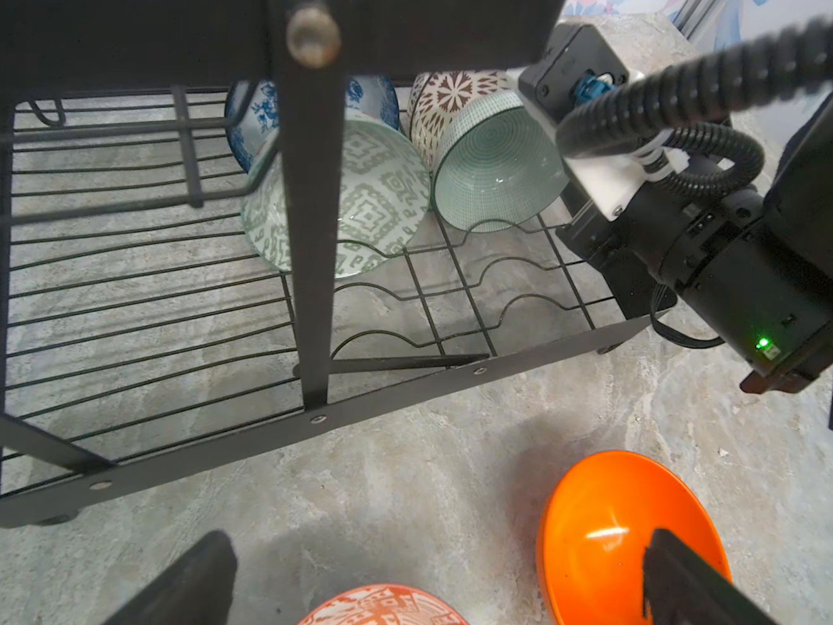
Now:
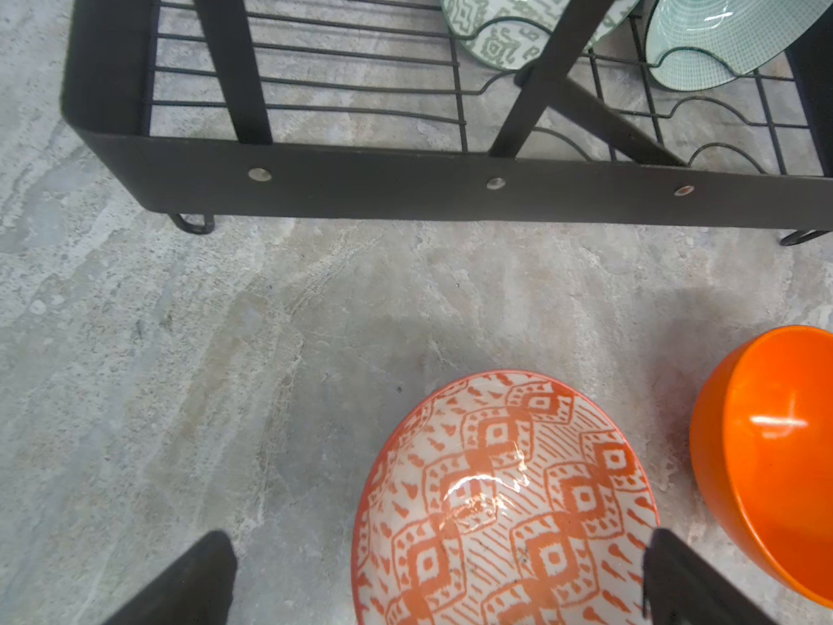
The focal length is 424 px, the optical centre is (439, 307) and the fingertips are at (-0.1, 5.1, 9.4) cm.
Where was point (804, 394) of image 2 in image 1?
[617, 506]
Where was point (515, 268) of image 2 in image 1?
[374, 451]
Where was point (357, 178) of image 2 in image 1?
[192, 459]
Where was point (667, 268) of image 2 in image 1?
[508, 406]
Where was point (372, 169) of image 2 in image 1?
[205, 447]
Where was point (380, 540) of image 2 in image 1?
out of view
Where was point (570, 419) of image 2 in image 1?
[418, 609]
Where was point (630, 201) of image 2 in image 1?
[442, 388]
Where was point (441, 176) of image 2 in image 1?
[269, 431]
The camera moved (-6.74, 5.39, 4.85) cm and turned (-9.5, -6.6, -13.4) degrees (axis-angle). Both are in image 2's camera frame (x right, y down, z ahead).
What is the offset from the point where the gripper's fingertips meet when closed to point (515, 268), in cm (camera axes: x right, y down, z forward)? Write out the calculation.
Match in image 1: (374, 451)
Lens distortion: small
Corrected for the turn = (374, 451) rotated by (9.5, 6.6, 13.4) degrees = (403, 363)
Shift in x = 403 - 515 = -112 px
Pixels from centre = 403 - 439 = -36 px
Depth = (focal length · move right - pixels from centre · move ahead) / shift = (424 · (-6.74) - (-36) · 4.85) / (-112) = (-2857.76 - (-174.6)) / (-112) = -2683.16 / (-112) = 24.0 cm
Right of the camera = (x - centre x) · depth / focal length = (515 - 439) · 24.0 / 424 = 4.3 cm
Down from the camera = (y - centre y) · depth / focal length = (268 - 307) · 24.0 / 424 = -2.2 cm
From the fingertips = (right, down, depth) - fingertips = (4.3, -2.2, 24.0) - (-0.1, 5.1, 9.4) = (4.4, -7.3, 14.6) cm
Would closing now pinch that exact spot? no
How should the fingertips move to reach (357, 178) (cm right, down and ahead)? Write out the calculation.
Match in image 1: (192, 459)
Lens distortion: small, but non-square pixels can throw off triangulation
Estimated depth ≈ 17.3 cm
Right of the camera ≈ -3.4 cm
Down from the camera ≈ -4.9 cm
From the fingertips = (right, down, depth) - fingertips = (-3.4, -4.9, 17.3) - (-0.1, 5.1, 9.4) = (-3.3, -10.0, 7.9) cm
Would closing now pinch that exact spot? no
